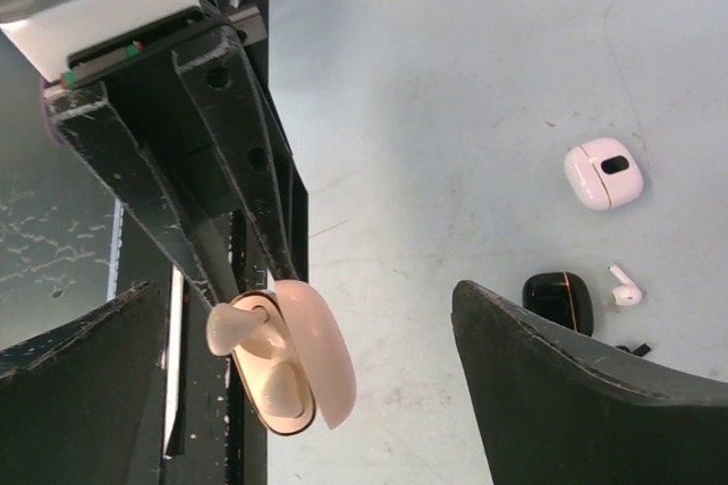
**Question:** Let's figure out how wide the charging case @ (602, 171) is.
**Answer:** 0.046 metres

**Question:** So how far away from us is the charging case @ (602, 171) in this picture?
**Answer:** 0.355 metres

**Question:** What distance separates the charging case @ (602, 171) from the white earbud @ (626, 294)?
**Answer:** 0.090 metres

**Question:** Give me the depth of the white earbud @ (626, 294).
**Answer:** 0.342 metres

